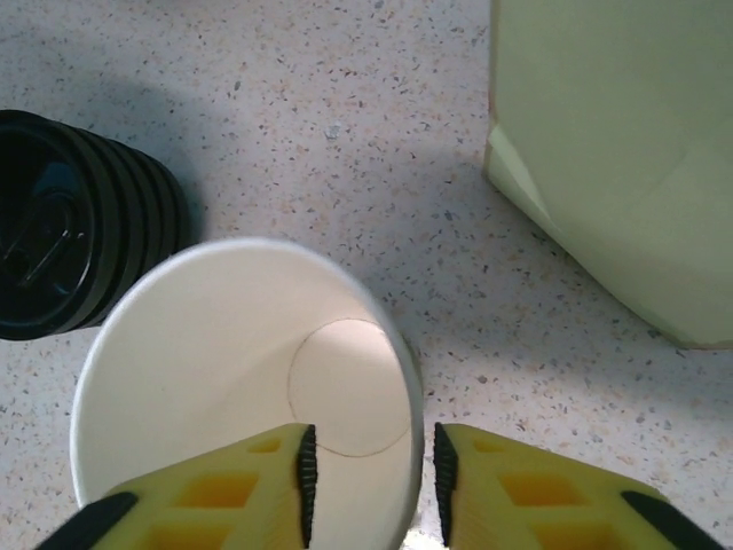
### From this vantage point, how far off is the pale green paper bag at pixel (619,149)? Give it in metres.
0.092m

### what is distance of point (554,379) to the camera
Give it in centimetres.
18.7cm

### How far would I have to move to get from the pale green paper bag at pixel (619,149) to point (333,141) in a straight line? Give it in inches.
6.1in

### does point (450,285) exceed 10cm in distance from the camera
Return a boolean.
True

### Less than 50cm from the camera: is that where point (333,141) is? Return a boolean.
True

